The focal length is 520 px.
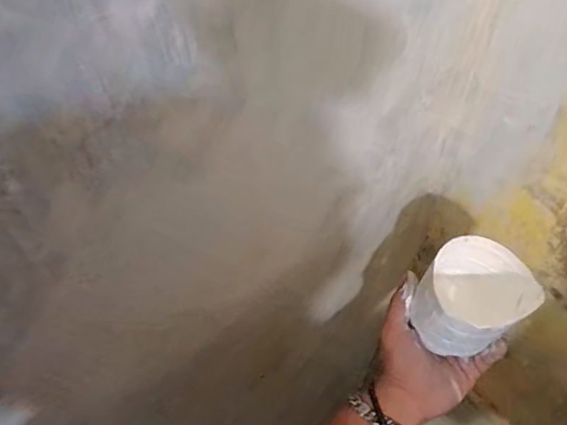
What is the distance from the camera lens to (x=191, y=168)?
12.62 inches

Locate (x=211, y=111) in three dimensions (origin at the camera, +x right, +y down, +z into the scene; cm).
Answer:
(-3.8, -5.5, 29.6)

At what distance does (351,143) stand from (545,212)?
22.3 centimetres

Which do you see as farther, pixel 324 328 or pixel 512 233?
pixel 324 328

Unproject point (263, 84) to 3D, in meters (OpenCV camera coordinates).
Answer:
(-0.010, -0.073, 0.307)

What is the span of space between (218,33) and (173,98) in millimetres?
39

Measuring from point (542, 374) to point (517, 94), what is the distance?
0.39 m

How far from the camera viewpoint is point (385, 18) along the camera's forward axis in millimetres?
335

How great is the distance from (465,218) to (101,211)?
43.9 cm

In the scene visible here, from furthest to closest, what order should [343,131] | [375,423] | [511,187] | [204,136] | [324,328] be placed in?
[324,328]
[511,187]
[375,423]
[343,131]
[204,136]

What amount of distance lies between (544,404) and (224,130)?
607 mm

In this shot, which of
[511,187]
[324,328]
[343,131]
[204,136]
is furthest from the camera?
[324,328]

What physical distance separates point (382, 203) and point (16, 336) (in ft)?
1.21

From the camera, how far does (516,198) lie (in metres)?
0.52

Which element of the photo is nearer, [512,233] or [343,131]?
[343,131]

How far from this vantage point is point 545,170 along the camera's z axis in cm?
46.8

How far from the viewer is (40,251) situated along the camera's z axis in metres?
0.28

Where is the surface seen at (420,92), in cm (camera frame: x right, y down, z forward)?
(11.8, -10.3, 44.1)

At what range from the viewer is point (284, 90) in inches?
12.76

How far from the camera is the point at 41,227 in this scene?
274 millimetres

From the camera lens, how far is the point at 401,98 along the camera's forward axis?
0.43 m

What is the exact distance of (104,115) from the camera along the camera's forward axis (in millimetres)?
244

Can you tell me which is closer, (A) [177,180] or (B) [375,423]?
(A) [177,180]
